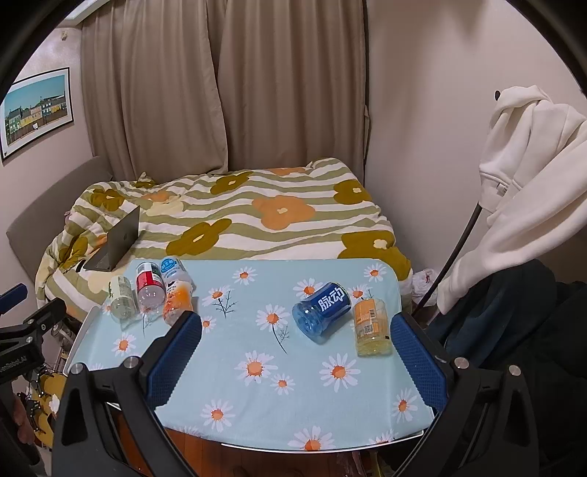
point x=131, y=230 distance from viewpoint (centimeters) ... 89
point x=321, y=93 distance to camera (centimeters) ... 127
measured depth of point x=214, y=91 (centimeters) ... 109
point x=214, y=91 → point x=321, y=93 length (centimeters) ... 71
point x=223, y=203 z-depth (centimeters) ... 111
depth margin point x=259, y=102 over point x=471, y=291 (centimeters) ... 103
